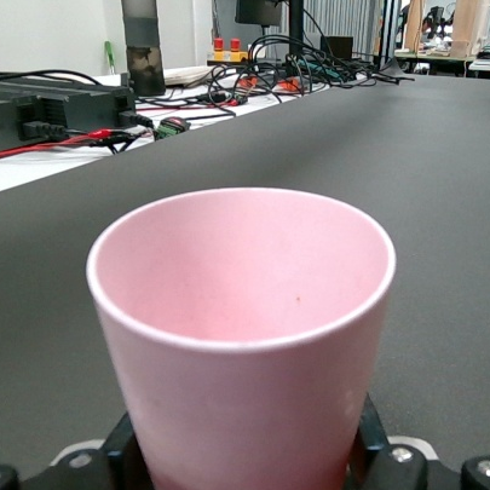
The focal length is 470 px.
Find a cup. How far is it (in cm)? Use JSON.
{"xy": [240, 298], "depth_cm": 14.0}
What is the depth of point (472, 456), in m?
0.154
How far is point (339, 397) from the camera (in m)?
0.091
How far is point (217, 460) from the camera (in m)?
0.092
